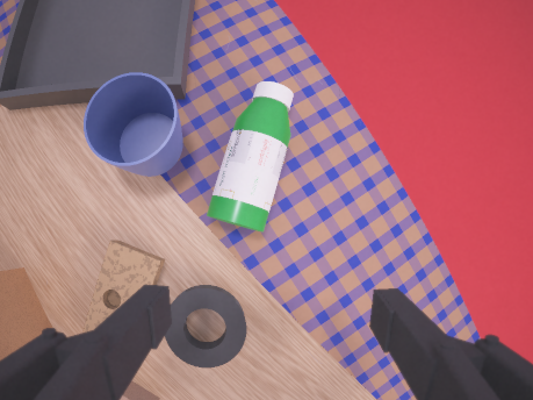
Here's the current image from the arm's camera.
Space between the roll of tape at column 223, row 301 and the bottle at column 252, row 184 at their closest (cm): 5 centimeters
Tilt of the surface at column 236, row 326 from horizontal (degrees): 0 deg
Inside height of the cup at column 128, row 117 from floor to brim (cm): 6 centimeters
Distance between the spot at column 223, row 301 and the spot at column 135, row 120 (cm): 16 centimeters
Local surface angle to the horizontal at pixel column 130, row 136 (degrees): 0 deg
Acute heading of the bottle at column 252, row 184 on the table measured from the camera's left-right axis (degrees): 74 deg
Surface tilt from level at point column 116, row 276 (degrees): 0 deg
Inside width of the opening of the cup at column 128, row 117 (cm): 6 centimeters
